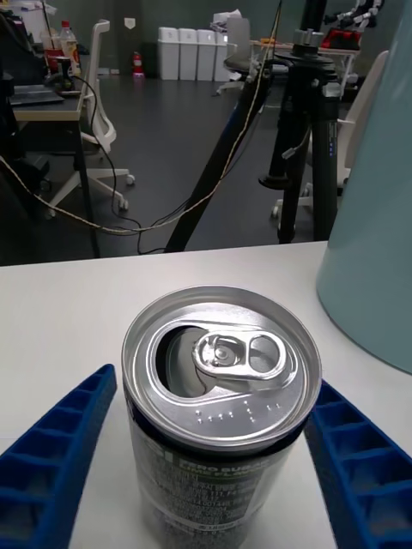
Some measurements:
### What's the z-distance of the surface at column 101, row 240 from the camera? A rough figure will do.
~181 centimetres

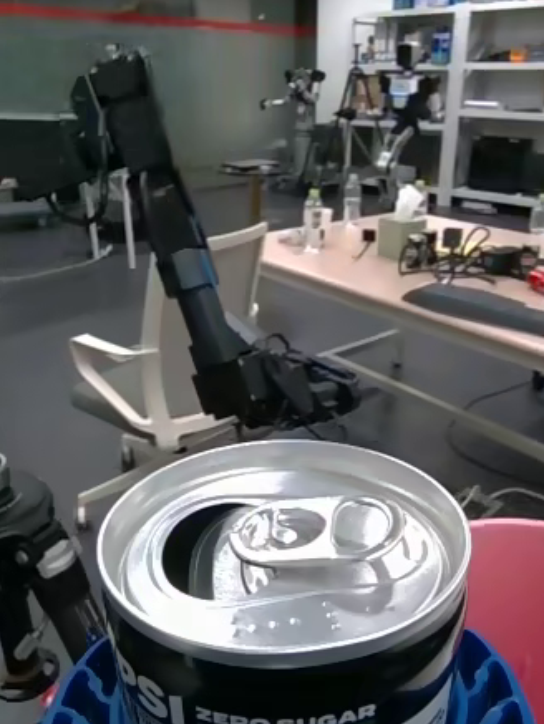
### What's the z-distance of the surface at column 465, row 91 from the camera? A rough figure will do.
~701 centimetres

